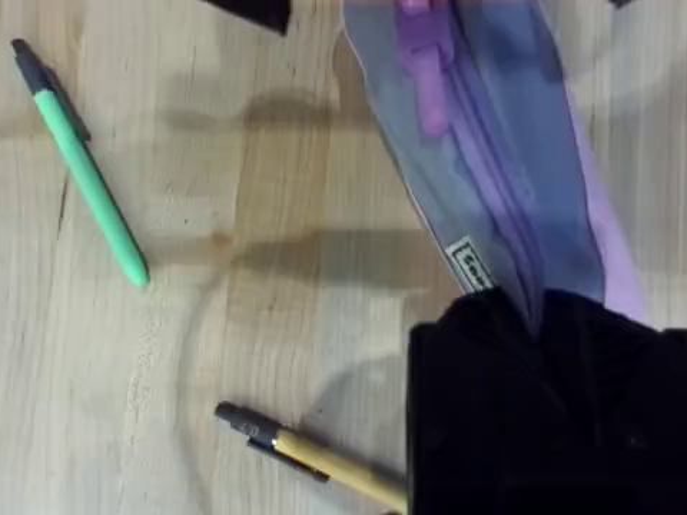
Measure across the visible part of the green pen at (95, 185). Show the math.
True size ≈ 14.7 cm
Endpoints: (21, 39), (146, 284)
Size in pixels = √((146 − 21)² + (284 − 39)²) = 275 px
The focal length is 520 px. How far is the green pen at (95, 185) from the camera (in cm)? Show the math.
Depth = focal length × true size / size in pixels = 520 × 14.7 / 275 = 27.8 cm
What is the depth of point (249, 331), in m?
0.265
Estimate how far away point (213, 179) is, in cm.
27.2
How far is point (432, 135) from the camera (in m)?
0.188
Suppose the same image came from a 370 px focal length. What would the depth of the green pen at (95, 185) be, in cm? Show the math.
Depth = focal length × true size / size in pixels = 370 × 14.7 / 275 = 19.8 cm
